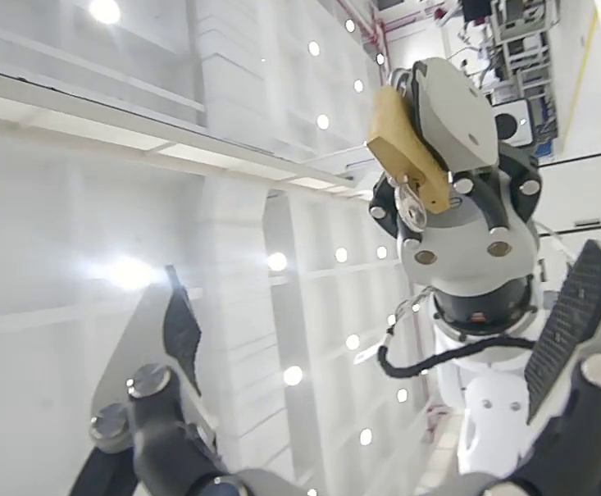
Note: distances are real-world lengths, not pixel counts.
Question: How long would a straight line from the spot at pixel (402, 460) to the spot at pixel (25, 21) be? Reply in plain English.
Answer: The distance is about 6.74 m.

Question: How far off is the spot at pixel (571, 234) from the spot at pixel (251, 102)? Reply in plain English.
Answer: Estimated: 3.60 m.

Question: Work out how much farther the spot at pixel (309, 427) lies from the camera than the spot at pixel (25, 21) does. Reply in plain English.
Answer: Close to 1.59 m.

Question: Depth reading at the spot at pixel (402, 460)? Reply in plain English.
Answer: Looks like 5.84 m.

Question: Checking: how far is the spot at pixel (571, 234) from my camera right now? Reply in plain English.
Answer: About 1.74 m.

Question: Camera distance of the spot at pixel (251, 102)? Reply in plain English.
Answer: Roughly 4.41 m from the viewpoint.

